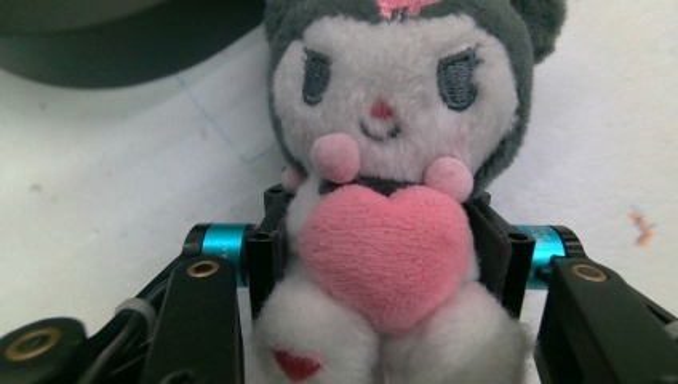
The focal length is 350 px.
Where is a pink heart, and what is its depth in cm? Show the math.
Location: (384, 245)
Edge pixels: (326, 199), (452, 291)
Size in the image = sqrt((452 - 326)^2 + (291 - 199)^2) = 156 px
Physical size ≈ 2.3 cm
Distance = focal length * physical size / size in the image = 350 * 2.3 / 156 = 5.2 cm
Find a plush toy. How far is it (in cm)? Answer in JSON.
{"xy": [402, 74], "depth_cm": 5.7}
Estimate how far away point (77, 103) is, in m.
0.118
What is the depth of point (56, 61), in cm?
11.2
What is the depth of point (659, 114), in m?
0.121
